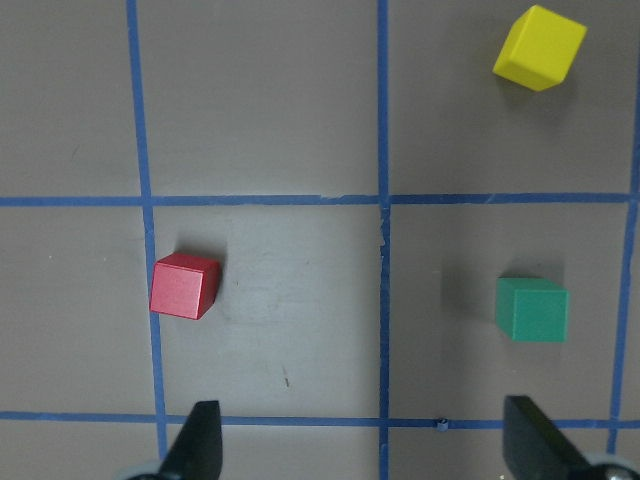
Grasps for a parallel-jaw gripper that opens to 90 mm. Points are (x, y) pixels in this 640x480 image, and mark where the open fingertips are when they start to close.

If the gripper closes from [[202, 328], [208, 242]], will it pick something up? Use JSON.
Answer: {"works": true}

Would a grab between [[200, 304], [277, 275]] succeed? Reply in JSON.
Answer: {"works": false, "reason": "finger_hits_object"}

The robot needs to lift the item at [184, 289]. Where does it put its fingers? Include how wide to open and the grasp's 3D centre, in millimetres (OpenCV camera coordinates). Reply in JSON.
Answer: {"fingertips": [[170, 320], [200, 245]], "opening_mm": 83, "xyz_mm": [-136, 41, 459]}

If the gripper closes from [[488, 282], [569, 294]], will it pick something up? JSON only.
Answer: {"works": true}

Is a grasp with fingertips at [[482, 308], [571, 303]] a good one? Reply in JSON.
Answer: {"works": true}

